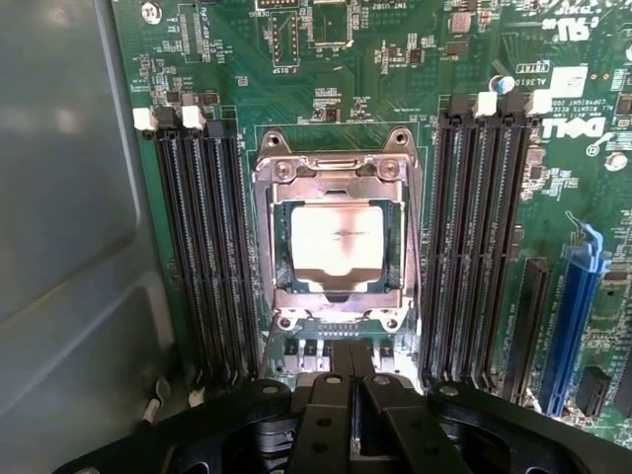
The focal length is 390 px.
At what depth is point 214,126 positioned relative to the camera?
152mm

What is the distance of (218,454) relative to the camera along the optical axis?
3.40 inches

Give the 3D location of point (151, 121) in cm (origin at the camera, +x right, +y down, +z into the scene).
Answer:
(-6.6, -4.8, 15.5)

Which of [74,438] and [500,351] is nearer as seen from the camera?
[74,438]

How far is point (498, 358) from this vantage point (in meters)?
0.207

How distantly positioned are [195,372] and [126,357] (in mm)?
49

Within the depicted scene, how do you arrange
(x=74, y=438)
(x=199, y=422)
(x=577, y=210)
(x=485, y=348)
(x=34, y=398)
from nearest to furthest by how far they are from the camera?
(x=199, y=422), (x=34, y=398), (x=74, y=438), (x=577, y=210), (x=485, y=348)

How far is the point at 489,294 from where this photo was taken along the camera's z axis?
7.43 inches

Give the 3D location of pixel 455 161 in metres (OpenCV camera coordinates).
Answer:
(0.061, -0.035, 0.167)

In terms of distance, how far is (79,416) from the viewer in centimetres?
14.6

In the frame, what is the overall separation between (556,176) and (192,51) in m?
0.165

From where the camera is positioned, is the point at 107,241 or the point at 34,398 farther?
the point at 107,241

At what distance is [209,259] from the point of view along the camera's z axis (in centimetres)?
19.5

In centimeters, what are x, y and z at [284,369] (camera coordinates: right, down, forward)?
(-1.7, 7.2, 21.8)

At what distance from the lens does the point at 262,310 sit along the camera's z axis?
0.205m

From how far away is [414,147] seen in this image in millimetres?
167

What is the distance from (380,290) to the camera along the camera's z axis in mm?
189

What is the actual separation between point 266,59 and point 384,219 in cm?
8.5

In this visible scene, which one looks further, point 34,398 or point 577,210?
point 577,210

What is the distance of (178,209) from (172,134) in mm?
37

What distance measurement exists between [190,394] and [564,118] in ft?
0.733

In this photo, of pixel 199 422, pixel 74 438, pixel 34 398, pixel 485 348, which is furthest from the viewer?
pixel 485 348

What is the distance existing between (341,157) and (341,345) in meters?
0.079
